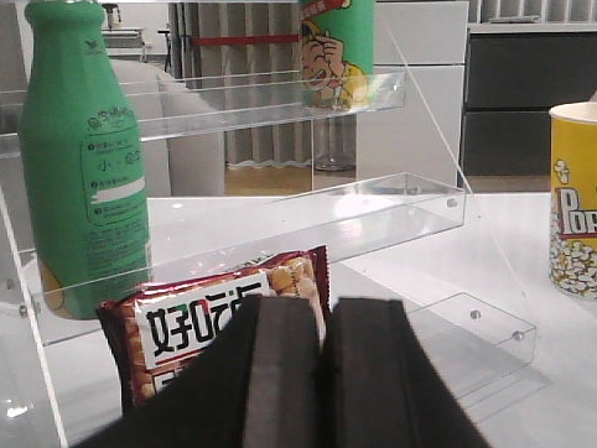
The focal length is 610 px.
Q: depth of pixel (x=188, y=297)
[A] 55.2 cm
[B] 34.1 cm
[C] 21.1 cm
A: B
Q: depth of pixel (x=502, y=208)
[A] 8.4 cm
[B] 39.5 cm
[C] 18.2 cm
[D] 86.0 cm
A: D
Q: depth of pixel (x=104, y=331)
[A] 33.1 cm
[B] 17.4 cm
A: A
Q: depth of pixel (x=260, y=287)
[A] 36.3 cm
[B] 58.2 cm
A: A
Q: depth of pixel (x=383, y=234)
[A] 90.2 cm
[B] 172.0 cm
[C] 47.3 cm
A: C
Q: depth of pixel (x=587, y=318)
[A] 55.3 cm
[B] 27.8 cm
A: A
